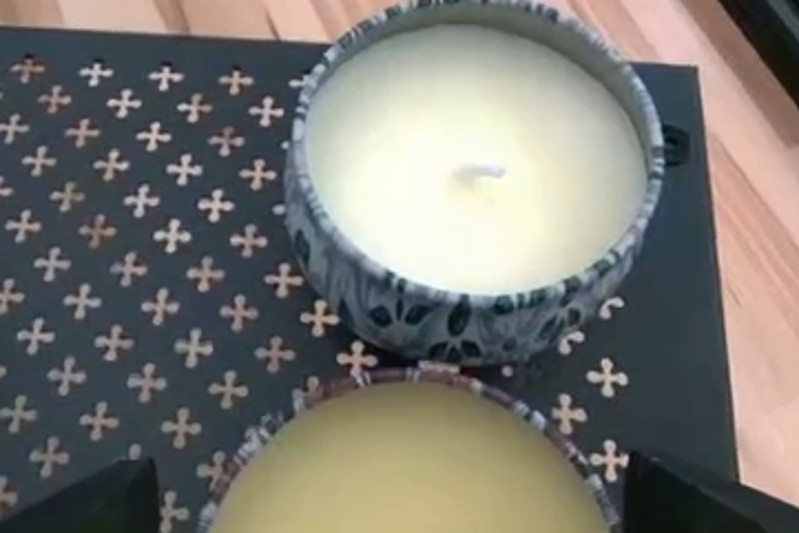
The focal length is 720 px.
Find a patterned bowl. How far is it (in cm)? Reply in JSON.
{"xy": [428, 321], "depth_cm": 11.0}
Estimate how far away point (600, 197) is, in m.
0.113
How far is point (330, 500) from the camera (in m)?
0.103
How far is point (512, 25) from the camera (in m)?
0.123
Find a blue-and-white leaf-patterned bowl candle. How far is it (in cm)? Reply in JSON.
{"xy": [472, 180], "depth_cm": 11.4}
